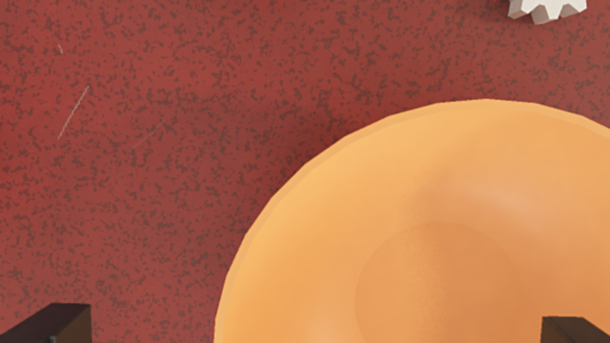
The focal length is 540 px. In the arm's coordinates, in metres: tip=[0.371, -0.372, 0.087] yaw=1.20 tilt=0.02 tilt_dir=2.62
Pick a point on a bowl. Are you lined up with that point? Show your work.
Bowl: at (432, 232)
Going straight down, the gripper lands at: (315, 230)
Offset right in the picture: about 0.054 m
Offset up in the picture: about -0.004 m
Picture right, in the arm's axes = (cos(yaw), sin(yaw)) = (cos(1.20), sin(1.20)) = (0.362, 0.932)
Picture up, in the arm's axes = (-sin(yaw), cos(yaw)) = (-0.932, 0.362)
Move = offset right * picture right + offset up * picture up = 0.054 * (0.362, 0.932) + (-0.004) * (-0.932, 0.362) = (0.023, 0.049) m
New position = tip + move = (0.371, -0.372) + (0.023, 0.049) = (0.394, -0.323) m
Distance to move = sqrt(0.023^2 + 0.049^2) = 0.054 m
Lined up (within 0.02 m)? 0.054 >= 0.02, so no
